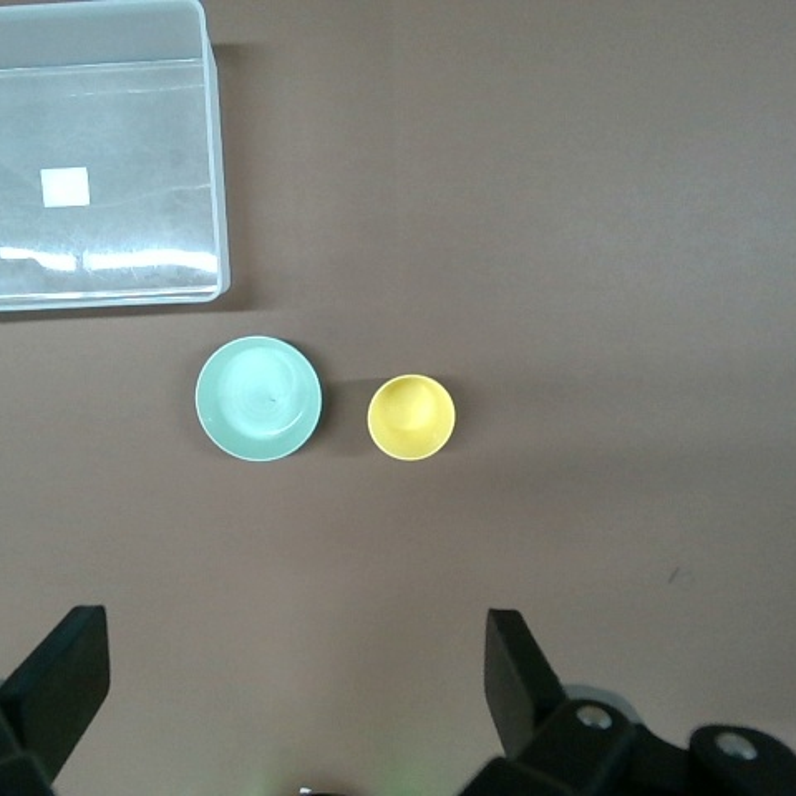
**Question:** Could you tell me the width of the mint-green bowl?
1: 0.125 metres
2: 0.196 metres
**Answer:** 1

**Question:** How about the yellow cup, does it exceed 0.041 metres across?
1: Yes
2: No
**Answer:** 1

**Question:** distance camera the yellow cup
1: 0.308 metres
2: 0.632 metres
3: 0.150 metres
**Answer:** 2

